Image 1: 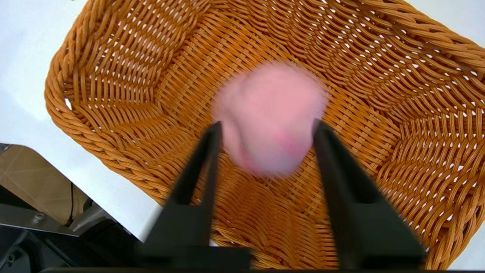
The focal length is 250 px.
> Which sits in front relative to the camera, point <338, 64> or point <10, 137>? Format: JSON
{"answer": "point <338, 64>"}
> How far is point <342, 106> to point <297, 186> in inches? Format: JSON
{"answer_in": 3.9}
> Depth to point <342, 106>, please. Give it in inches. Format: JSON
{"answer_in": 10.3}
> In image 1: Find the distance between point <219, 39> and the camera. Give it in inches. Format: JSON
{"answer_in": 10.9}
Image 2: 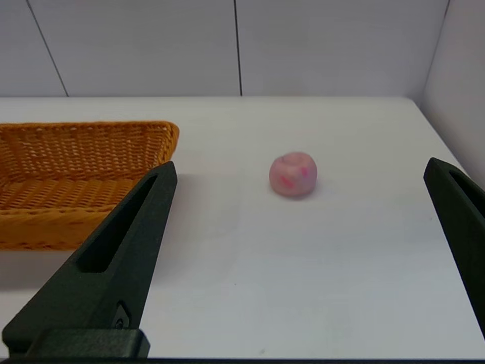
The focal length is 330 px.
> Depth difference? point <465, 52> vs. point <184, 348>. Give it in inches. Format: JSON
{"answer_in": 8.1}
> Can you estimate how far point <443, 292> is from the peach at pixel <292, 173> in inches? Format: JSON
{"answer_in": 8.1}
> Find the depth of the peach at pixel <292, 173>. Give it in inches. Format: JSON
{"answer_in": 15.9}
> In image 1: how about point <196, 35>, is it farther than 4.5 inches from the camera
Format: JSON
{"answer": true}
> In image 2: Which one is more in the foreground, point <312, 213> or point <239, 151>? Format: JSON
{"answer": "point <312, 213>"}
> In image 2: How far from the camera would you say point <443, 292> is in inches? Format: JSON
{"answer_in": 11.9}
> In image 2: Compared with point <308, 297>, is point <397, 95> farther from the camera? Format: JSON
{"answer": true}
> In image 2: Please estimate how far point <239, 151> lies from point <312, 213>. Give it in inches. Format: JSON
{"answer_in": 7.0}
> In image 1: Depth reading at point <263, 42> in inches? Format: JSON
{"answer_in": 10.7}
